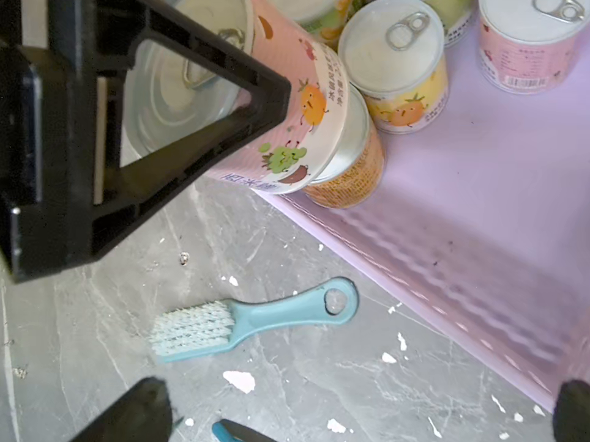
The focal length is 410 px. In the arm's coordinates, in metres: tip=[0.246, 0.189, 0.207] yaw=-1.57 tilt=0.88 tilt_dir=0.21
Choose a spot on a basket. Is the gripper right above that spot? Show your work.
Basket: at (539, 221)
Going straight down, the gripper lands at: (425, 366)
Offset right in the image ≈ 0.083 m
Offset up in the image ≈ 0.088 m
Image right, in the arm's axes = (cos(yaw), sin(yaw)) = (cos(-1.57), sin(-1.57)) = (0.001, -1.000)
Image up, in the arm's axes = (-sin(yaw), cos(yaw)) = (1.000, 0.001)
Move = offset right · image right + offset up · image up = 0.083 · (0.001, -1.000) + 0.088 · (1.000, 0.001) = (0.088, -0.083) m
Goal = tip + move = (0.246, 0.189) + (0.088, -0.083) = (0.334, 0.106) m
Distance to move = √(0.088² + (-0.083)²) = 0.121 m
Lined up (within 0.02 m)? 0.121 ≥ 0.02, so no
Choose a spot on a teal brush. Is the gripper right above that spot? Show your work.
Teal brush: at (196, 330)
Going straight down, the gripper lands at: (425, 366)
Offset right in the image ≈ -0.166 m
Offset up in the image ≈ 0.019 m
Image right, in the arm's axes = (cos(yaw), sin(yaw)) = (cos(-1.57), sin(-1.57)) = (0.001, -1.000)
Image up, in the arm's axes = (-sin(yaw), cos(yaw)) = (1.000, 0.001)
Move = offset right · image right + offset up · image up = -0.166 · (0.001, -1.000) + 0.019 · (1.000, 0.001) = (0.019, 0.166) m
Goal = tip + move = (0.246, 0.189) + (0.019, 0.166) = (0.265, 0.355) m
Distance to move = √(0.019² + 0.166²) = 0.167 m
Lined up (within 0.02 m)? 0.167 ≥ 0.02, so no
